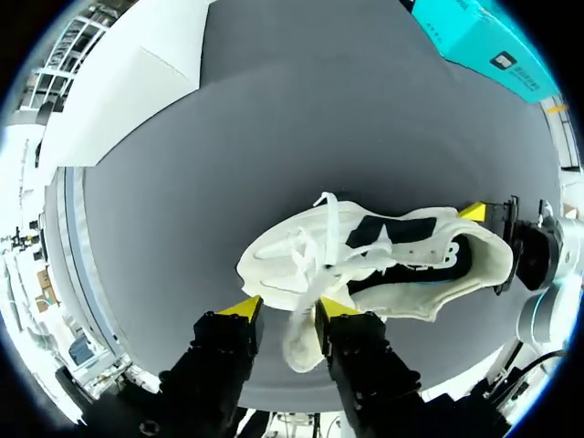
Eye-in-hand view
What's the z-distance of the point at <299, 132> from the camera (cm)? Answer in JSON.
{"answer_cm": 20.6}

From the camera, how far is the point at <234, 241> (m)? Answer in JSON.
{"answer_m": 0.239}

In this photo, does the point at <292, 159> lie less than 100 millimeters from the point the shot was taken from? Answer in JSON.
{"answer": false}

